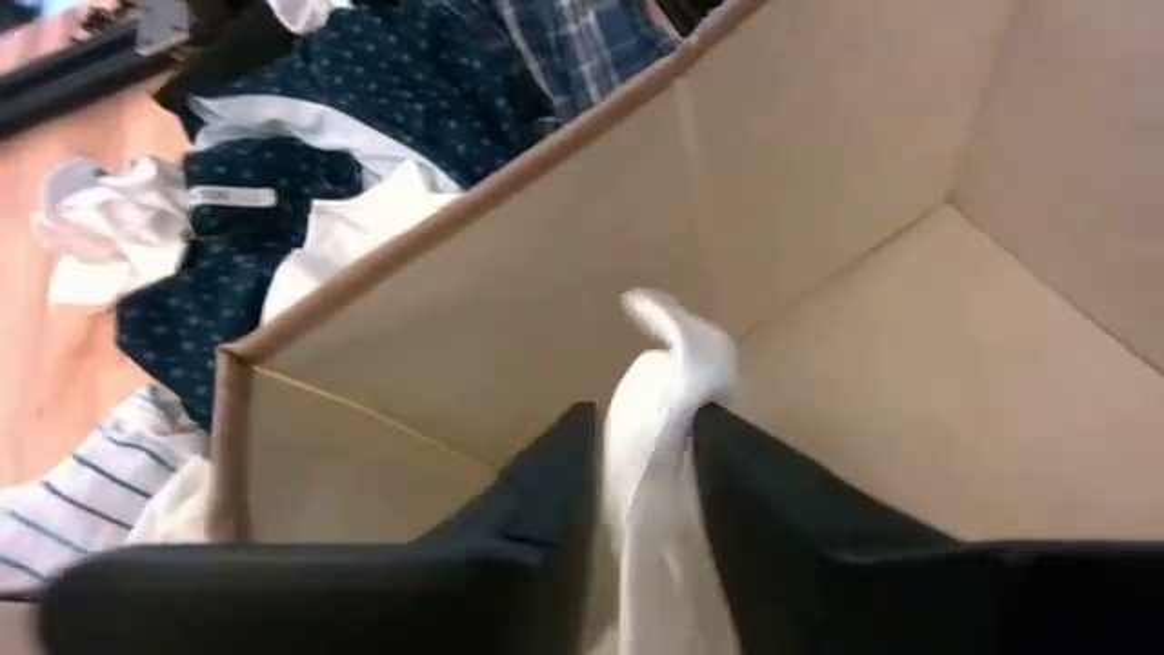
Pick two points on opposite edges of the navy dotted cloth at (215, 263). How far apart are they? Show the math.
Actual span ≈ 16.8 cm
Opposite edges: (147, 371), (294, 141)
Apparent span = √((294 - 147)² + (371 - 141)²) = 273 px
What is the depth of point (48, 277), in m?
0.462
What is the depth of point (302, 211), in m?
0.374
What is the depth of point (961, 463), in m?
0.272
